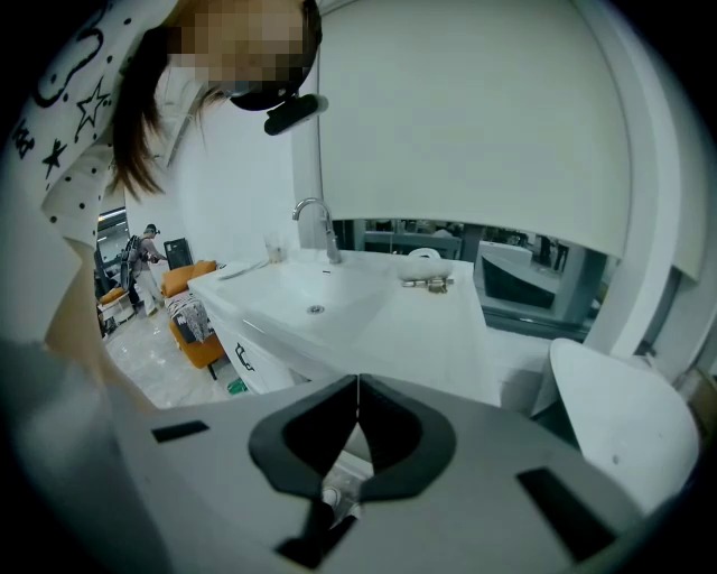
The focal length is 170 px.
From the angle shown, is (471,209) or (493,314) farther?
(493,314)

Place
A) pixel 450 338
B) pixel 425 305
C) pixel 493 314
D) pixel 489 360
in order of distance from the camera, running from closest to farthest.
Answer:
pixel 489 360 < pixel 450 338 < pixel 425 305 < pixel 493 314

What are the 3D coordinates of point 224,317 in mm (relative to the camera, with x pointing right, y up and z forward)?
(-333, -76, 347)

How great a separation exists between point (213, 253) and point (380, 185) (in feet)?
6.258

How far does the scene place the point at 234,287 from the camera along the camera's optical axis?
604 mm

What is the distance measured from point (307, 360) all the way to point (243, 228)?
122.2cm

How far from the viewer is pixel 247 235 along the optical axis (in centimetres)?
104.0

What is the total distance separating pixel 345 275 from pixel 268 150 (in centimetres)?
82.2

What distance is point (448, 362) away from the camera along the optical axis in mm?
210

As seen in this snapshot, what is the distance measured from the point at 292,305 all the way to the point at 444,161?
833 mm

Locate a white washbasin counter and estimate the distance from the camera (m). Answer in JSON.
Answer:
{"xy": [335, 302], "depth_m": 0.593}

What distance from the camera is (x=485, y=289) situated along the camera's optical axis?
1272 mm

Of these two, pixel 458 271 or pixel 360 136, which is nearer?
pixel 458 271

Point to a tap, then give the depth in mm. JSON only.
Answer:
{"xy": [333, 250], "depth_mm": 617}

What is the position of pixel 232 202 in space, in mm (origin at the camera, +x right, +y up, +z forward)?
(-949, 628, 1002)

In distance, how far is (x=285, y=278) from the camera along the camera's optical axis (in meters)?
0.747

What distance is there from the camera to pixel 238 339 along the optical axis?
492 mm

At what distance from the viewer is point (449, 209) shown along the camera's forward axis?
610mm

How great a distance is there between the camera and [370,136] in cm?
62.4
